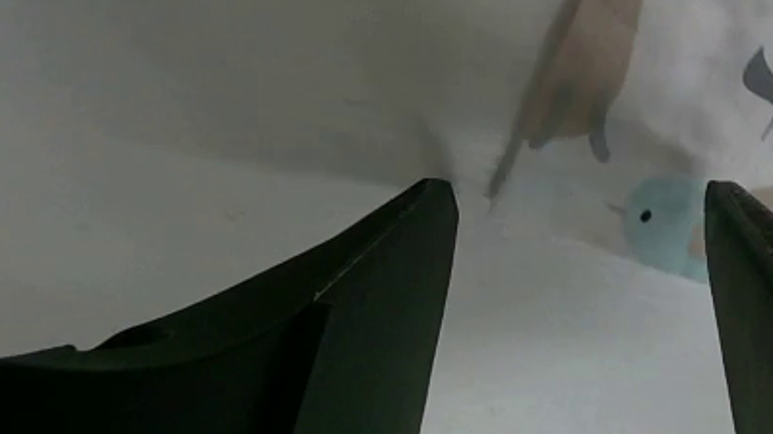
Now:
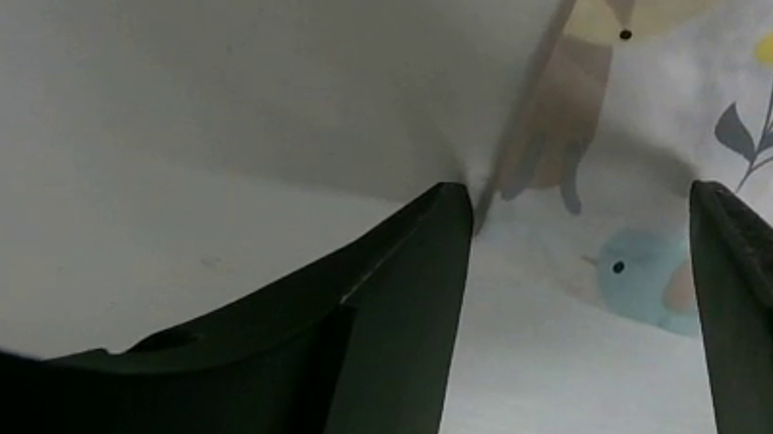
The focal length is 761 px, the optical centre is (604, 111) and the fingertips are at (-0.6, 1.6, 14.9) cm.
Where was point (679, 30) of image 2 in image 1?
out of view
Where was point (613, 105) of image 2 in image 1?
[642, 50]
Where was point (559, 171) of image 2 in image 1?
[587, 119]
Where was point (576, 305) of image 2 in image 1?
[601, 255]
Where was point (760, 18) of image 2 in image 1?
out of view
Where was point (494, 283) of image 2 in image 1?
[517, 236]
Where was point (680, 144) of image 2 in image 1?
[708, 91]
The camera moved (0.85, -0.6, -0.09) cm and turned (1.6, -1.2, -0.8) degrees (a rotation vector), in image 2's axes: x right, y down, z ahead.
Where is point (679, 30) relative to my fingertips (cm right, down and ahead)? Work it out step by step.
Same point in image 1: out of view, so can't triangulate
Depth by eye ~ 13.5 cm
Right of the camera = (x - centre x) * depth / focal length = (679 - 604) * 13.5 / 761 = 1.3 cm
Down from the camera = (y - centre y) * depth / focal length = (30 - 111) * 13.5 / 761 = -1.4 cm
From the fingertips = (right, down, depth) - fingertips = (1.3, -1.4, 13.5) - (-0.6, 1.6, 14.9) = (1.9, -3.0, -1.4) cm
Between the fingers? no
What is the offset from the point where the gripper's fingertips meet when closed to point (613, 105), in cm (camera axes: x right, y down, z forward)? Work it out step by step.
Same point in image 1: (642, 50)
Lens distortion: small
With the camera's turn undone = (642, 50) rotated by (-1.6, 1.2, 0.8) degrees = (659, 72)
Disparity in x = 659 - 613 = 46 px
Pixels from centre = 659 - 604 = 55 px
Depth = (focal length * move right - pixels from centre * move ahead) / disparity = (761 * 0.85 - 55 * (-0.09)) / 46 = (646.85 - (-4.95)) / 46 = 651.8 / 46 = 14.2 cm
Right of the camera = (x - centre x) * depth / focal length = (613 - 604) * 14.2 / 761 = 0.2 cm
Down from the camera = (y - centre y) * depth / focal length = (105 - 111) * 14.2 / 761 = -0.1 cm
From the fingertips = (right, down, depth) - fingertips = (0.2, -0.1, 14.2) - (-0.6, 1.6, 14.9) = (0.8, -1.7, -0.7) cm
Between the fingers? maybe
